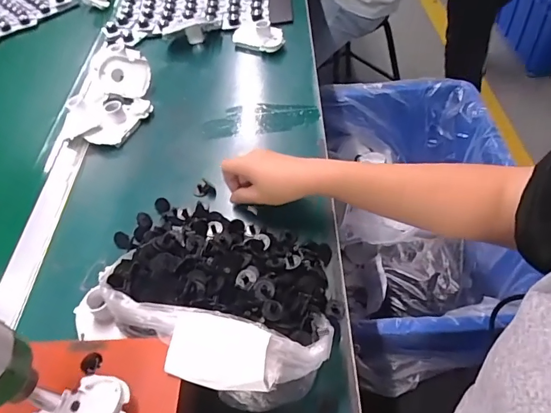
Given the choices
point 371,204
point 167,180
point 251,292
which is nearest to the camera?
point 251,292

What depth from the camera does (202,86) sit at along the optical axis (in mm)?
680

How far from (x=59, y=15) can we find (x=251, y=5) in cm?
41.9

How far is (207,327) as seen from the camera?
0.33 meters

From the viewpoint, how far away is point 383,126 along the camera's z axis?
886 millimetres

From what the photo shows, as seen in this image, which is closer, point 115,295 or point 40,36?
point 115,295

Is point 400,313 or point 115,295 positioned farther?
point 400,313

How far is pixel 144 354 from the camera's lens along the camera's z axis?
32.8 centimetres

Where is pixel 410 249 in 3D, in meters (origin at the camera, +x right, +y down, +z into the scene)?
(0.237, 0.075, 0.728)

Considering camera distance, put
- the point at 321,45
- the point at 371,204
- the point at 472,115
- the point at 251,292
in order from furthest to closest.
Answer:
the point at 321,45 → the point at 472,115 → the point at 371,204 → the point at 251,292

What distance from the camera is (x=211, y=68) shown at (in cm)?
71.6

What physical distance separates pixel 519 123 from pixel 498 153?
87.9 cm

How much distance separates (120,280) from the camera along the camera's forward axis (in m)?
0.39

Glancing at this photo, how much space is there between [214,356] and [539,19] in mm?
1645

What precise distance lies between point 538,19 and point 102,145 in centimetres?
152.6

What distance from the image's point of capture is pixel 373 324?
1.827ft

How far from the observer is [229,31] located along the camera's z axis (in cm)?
75.8

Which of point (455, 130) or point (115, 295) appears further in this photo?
point (455, 130)

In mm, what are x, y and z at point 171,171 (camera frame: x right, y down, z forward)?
(-140, -47, 558)

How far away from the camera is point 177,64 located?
729 millimetres

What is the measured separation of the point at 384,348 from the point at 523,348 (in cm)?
31.9

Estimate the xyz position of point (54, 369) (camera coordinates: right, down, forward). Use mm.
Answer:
(-176, 129, 330)
